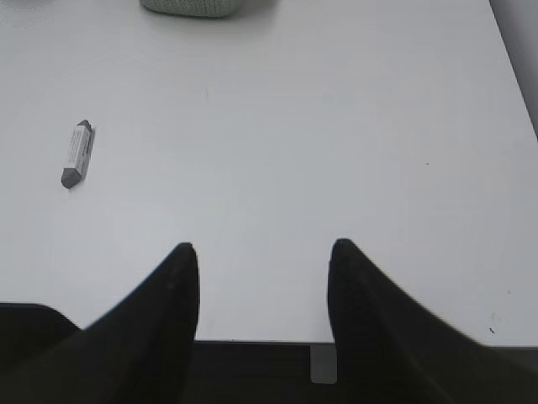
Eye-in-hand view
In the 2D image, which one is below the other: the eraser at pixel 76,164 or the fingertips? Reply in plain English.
In the 2D image, the fingertips are below the eraser at pixel 76,164.
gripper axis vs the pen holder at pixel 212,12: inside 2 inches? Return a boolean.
false
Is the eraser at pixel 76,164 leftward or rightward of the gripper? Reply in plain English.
Horizontally, the eraser at pixel 76,164 is offset from the gripper to the left.
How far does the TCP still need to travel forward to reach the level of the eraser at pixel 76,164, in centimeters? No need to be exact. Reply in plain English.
In the pointing direction, the distance still to close between the jaws and the eraser at pixel 76,164 is 24 centimeters.
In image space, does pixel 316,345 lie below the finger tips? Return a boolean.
True.
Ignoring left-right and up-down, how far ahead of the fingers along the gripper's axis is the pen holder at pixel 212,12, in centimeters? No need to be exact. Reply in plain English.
The fingertips would come level with the pen holder at pixel 212,12 after a forward move of 39 centimeters.
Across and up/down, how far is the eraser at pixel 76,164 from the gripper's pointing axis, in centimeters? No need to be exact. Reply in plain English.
In gripper coordinates, pointing the fingers straight at the eraser at pixel 76,164 calls for a shift of 16 centimeters left and 6 centimeters down.
